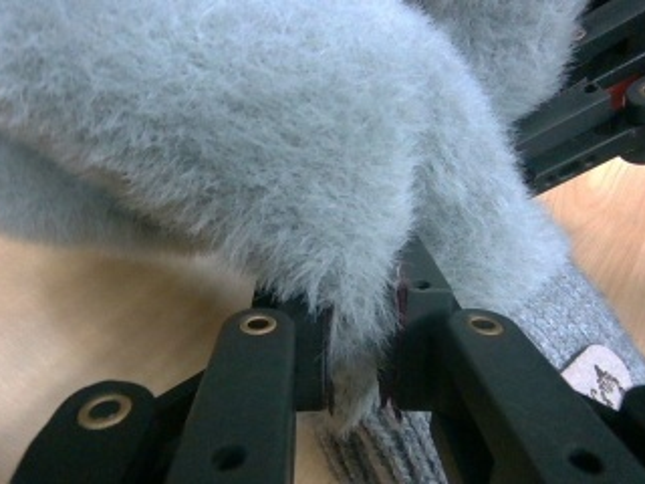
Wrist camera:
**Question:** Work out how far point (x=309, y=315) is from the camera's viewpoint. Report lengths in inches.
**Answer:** 3.3 in

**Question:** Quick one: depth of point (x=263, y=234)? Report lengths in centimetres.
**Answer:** 8.2 cm

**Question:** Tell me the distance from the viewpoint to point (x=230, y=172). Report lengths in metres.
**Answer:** 0.078 m

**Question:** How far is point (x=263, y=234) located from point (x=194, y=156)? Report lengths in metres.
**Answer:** 0.019 m

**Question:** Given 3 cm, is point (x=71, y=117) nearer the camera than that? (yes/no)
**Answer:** no

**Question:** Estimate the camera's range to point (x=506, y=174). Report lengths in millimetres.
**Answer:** 99 mm

